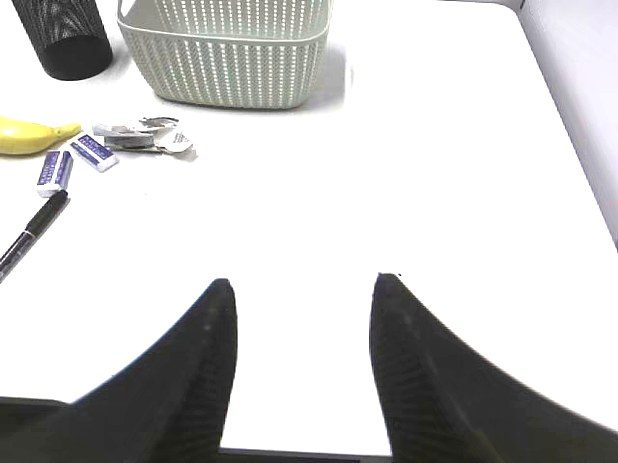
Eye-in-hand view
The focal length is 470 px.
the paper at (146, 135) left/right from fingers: left: 0.14 m
